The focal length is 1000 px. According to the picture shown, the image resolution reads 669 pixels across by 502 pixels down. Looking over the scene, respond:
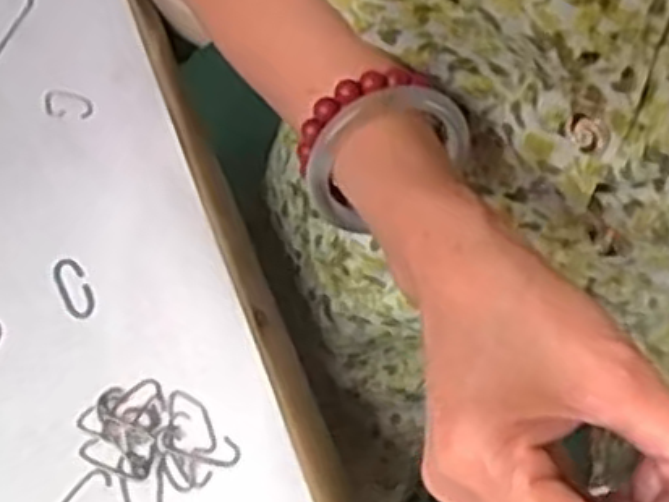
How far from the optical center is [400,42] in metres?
0.374

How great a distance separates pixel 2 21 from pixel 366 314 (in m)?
0.241

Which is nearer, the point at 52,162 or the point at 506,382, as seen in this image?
the point at 506,382

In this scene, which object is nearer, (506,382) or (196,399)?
(506,382)

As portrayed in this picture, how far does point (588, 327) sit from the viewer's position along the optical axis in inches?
11.59

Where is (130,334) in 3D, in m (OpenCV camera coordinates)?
(-0.091, 0.037, 0.441)

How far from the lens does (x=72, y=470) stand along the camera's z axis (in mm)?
426

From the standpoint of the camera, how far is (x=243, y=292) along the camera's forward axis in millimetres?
447

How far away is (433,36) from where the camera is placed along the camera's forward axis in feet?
1.219

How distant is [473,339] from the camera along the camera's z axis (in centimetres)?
29.3

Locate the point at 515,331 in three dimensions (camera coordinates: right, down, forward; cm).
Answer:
(5.2, 2.3, 29.2)

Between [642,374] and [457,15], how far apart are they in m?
0.142

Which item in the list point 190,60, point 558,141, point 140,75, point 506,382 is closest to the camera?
point 506,382

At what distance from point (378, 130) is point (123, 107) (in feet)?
0.542

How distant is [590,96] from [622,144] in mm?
20

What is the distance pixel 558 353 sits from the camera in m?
0.290

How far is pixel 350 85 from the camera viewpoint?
36.1cm

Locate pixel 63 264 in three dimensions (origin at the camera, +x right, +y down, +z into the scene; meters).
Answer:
(-0.123, 0.006, 0.447)

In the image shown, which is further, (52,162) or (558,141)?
(52,162)

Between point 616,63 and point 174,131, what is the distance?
21.1 cm

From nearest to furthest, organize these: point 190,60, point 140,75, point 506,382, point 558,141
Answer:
1. point 506,382
2. point 558,141
3. point 140,75
4. point 190,60

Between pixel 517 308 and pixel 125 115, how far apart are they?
24.3 centimetres

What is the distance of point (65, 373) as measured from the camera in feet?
1.428
